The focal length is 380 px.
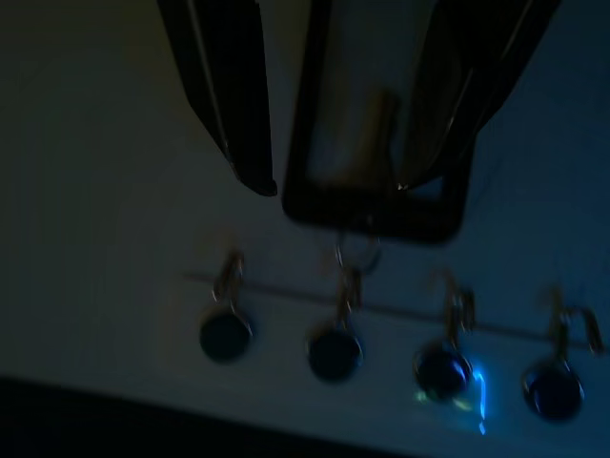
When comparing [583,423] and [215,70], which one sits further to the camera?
[583,423]

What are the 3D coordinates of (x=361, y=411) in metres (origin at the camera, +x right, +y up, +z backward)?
(0.023, -0.070, -0.149)

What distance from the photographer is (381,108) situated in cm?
13.9

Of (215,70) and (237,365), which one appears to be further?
(237,365)

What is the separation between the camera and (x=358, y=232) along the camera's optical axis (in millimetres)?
142

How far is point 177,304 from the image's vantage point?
150 mm

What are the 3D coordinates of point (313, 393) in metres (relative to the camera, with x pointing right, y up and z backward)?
(0.003, -0.063, -0.150)

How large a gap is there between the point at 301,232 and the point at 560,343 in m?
0.107

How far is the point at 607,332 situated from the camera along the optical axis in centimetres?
14.0

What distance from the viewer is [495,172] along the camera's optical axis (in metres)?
0.139

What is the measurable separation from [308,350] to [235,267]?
0.140ft

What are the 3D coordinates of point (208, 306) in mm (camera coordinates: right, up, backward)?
(-38, -28, -149)

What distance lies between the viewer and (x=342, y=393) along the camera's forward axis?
14.9cm

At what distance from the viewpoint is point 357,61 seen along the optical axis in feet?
0.453

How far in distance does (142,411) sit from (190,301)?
0.174 ft

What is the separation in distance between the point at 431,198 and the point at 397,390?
7.6cm

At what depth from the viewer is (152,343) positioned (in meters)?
0.152

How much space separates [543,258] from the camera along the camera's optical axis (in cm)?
14.0

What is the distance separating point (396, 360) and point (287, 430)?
0.053 metres
